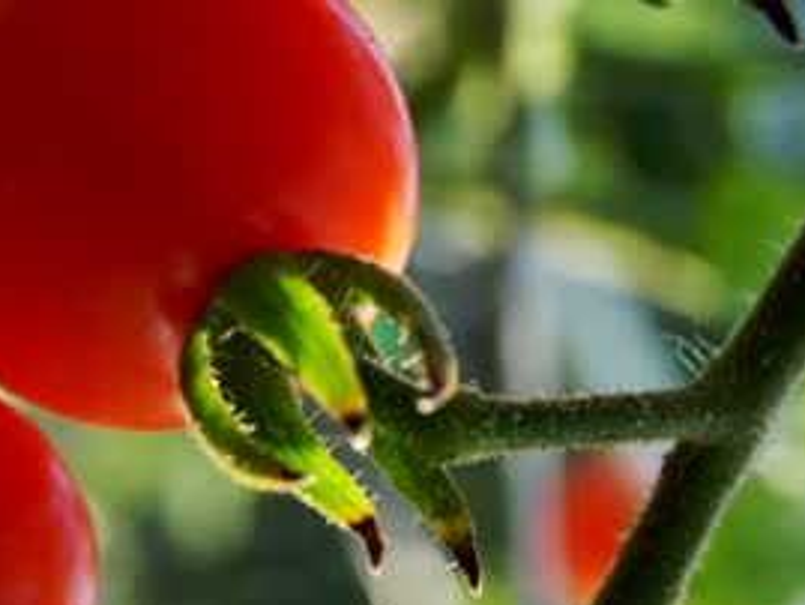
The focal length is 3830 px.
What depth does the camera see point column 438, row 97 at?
Somewhere near 46.9 centimetres.
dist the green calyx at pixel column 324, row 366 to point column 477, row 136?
Somewhere around 26.3 centimetres.
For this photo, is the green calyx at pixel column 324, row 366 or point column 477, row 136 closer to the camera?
It's the green calyx at pixel column 324, row 366.
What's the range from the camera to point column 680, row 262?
Roughly 52.9 centimetres.
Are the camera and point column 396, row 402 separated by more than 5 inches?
Yes.
